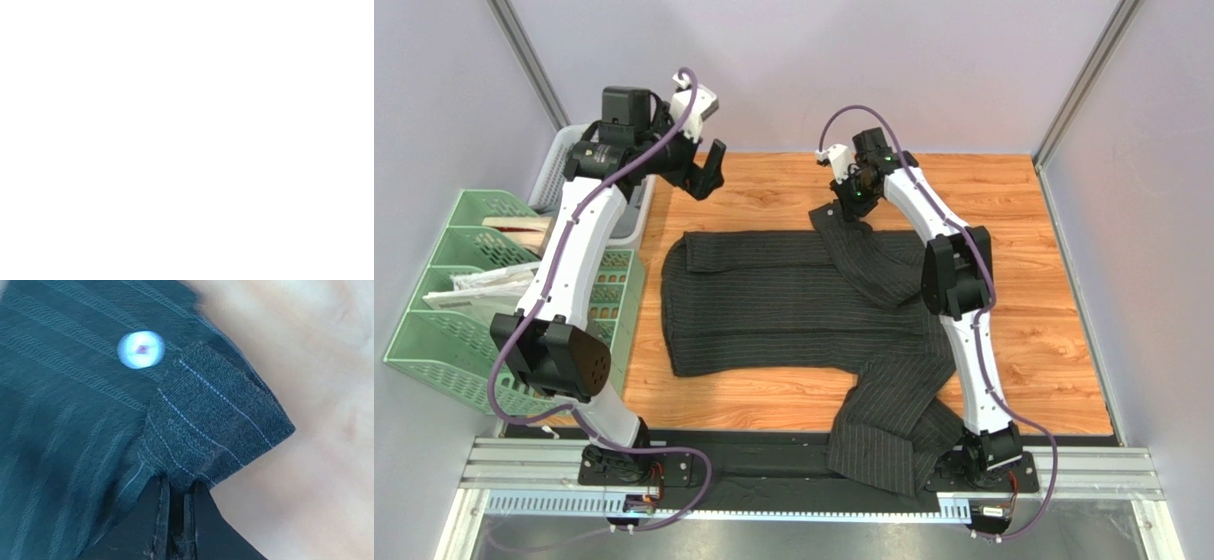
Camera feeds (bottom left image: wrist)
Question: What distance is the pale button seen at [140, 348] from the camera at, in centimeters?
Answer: roughly 14.6 centimeters

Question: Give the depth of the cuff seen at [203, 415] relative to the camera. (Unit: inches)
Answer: roughly 5.5 inches

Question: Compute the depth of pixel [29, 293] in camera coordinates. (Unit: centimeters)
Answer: roughly 14.5 centimeters

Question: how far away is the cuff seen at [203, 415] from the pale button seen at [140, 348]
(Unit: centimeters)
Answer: roughly 3.0 centimeters

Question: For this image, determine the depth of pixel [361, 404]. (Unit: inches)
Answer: roughly 6.4 inches

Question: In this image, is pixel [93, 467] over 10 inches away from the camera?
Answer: no

